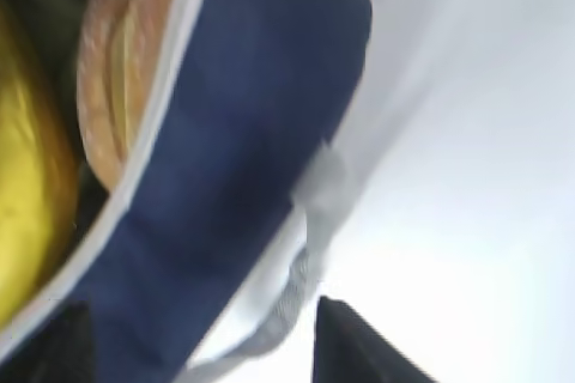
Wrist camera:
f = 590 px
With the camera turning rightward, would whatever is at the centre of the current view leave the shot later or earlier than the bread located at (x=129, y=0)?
Later.
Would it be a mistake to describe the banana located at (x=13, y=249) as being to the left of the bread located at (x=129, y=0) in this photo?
No.
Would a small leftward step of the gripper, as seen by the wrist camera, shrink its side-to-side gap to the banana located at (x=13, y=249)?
Yes.
